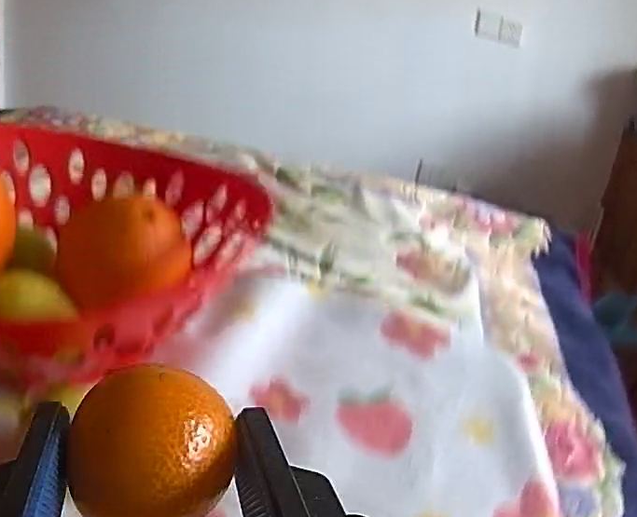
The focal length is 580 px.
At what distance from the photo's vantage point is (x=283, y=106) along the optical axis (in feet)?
6.948

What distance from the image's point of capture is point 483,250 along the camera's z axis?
49.02 inches

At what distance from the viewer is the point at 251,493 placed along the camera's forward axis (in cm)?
9.8

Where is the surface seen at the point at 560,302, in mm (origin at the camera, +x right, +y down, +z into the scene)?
(522, 86, 1142)

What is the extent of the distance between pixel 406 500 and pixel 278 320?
0.157m

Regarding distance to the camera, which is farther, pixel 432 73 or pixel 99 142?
pixel 432 73

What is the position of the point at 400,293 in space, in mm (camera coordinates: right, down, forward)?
(149, 62, 1025)

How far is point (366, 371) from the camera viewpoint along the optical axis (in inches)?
14.70

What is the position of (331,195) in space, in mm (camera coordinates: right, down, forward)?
(32, -142, 1303)

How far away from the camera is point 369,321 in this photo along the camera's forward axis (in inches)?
16.69

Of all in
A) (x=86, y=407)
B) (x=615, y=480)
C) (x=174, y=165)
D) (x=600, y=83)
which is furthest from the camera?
(x=600, y=83)

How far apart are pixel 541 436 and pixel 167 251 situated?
270mm

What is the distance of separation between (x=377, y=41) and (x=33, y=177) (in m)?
1.794

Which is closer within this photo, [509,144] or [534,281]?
[534,281]

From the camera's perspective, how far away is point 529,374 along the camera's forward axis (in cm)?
89.2

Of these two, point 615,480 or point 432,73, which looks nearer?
point 615,480

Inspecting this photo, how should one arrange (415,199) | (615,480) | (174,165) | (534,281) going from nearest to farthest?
(174,165) < (615,480) < (534,281) < (415,199)

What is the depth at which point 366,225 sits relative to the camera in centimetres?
122.9

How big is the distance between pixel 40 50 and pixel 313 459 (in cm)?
232.0

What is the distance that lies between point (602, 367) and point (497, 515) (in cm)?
82.1

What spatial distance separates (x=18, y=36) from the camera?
2052 mm

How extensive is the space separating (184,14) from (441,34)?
94.9 cm

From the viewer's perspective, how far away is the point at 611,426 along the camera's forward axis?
83.4 cm
